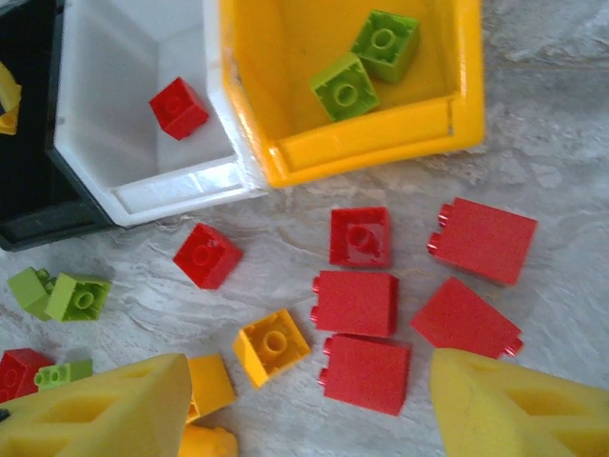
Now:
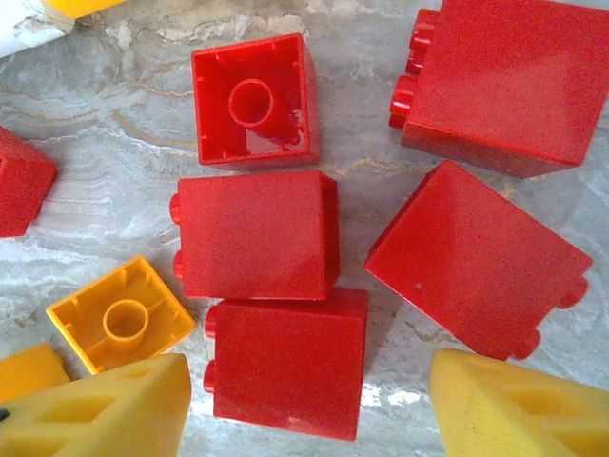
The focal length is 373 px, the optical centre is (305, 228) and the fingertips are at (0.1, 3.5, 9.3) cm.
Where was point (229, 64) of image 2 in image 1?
[348, 216]
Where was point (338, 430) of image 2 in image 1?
[389, 409]
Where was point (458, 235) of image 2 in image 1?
[456, 313]
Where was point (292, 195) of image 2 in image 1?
[375, 284]
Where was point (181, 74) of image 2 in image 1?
[317, 212]
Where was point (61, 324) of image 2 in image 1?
[246, 337]
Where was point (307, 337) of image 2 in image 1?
[376, 357]
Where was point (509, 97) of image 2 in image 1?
[484, 250]
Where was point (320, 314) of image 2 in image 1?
[384, 345]
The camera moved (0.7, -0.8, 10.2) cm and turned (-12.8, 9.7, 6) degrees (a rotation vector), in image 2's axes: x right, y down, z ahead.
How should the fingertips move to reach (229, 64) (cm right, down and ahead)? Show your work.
In image 1: (348, 216)
Lens distortion: small
Corrected for the turn = (348, 216) rotated by (12.8, -9.7, -6) degrees = (279, 130)
Shift in y = 130 - 64 = 66 px
Pixels from centre = 130 - 228 = -98 px
Depth = (focal length * move down - pixels from centre * move ahead) / shift = (373 * (-0.8) - (-98) * 10.2) / 66 = (-298.4 - (-999.6)) / 66 = 701.2 / 66 = 10.6 cm
Right of the camera = (x - centre x) * depth / focal length = (229 - 305) * 10.6 / 373 = -2.2 cm
Down from the camera = (y - centre y) * depth / focal length = (64 - 228) * 10.6 / 373 = -4.7 cm
Offset = (right, down, depth) - fingertips = (-2.2, -4.7, 10.6) - (0.1, 3.5, 9.3) = (-2.3, -8.2, 1.3) cm
Would closing now pinch that exact spot? no
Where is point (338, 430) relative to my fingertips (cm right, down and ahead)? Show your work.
In image 1: (389, 409)
Lens distortion: small
Corrected for the turn = (389, 409) rotated by (12.8, -9.7, -6) degrees = (333, 306)
Shift in y = 306 - 430 = -124 px
Pixels from centre = 306 - 228 = 78 px
Depth = (focal length * move down - pixels from centre * move ahead) / shift = (373 * (-0.8) - 78 * 10.2) / (-124) = (-298.4 - 795.6) / (-124) = -1094 / (-124) = 8.8 cm
Right of the camera = (x - centre x) * depth / focal length = (338 - 305) * 8.8 / 373 = 0.8 cm
Down from the camera = (y - centre y) * depth / focal length = (430 - 228) * 8.8 / 373 = 4.8 cm
Offset = (right, down, depth) - fingertips = (0.8, 4.8, 8.8) - (0.1, 3.5, 9.3) = (0.7, 1.3, -0.5) cm
Would closing now pinch that exact spot? yes
